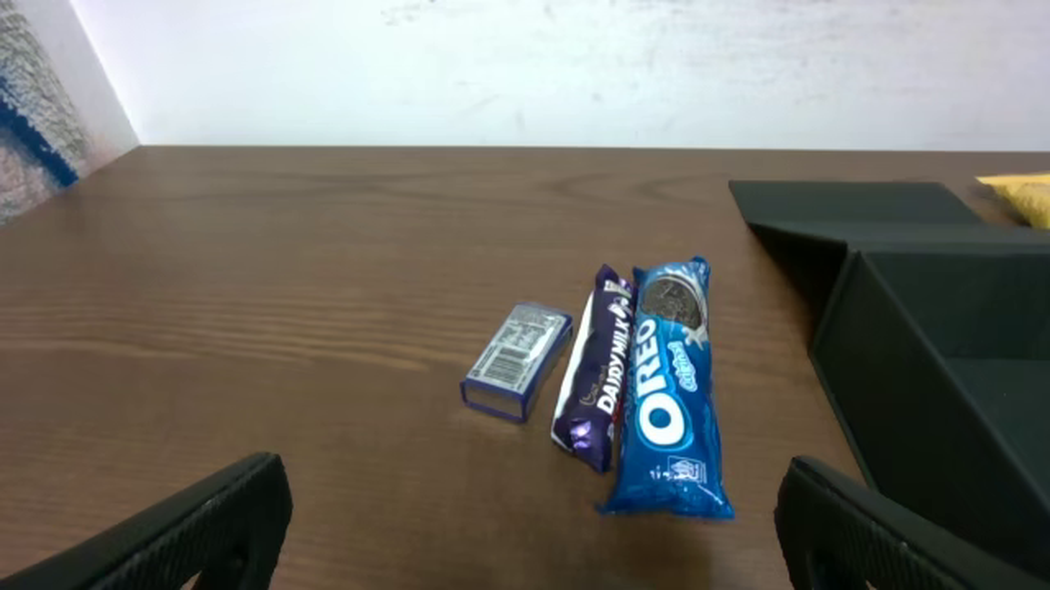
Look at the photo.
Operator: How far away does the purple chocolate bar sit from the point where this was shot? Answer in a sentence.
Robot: The depth of the purple chocolate bar is 29.2 cm.
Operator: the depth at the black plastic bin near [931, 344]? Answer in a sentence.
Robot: The depth at the black plastic bin near [931, 344] is 22.6 cm.
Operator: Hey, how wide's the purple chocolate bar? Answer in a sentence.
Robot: To grasp the purple chocolate bar, the gripper must open about 3.4 cm.
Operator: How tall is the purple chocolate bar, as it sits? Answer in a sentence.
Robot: As it sits, the purple chocolate bar is 3.2 cm tall.
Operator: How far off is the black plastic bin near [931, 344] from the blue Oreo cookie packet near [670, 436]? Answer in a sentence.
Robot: Going straight from the blue Oreo cookie packet near [670, 436] to the black plastic bin near [931, 344] covers 11.7 cm.
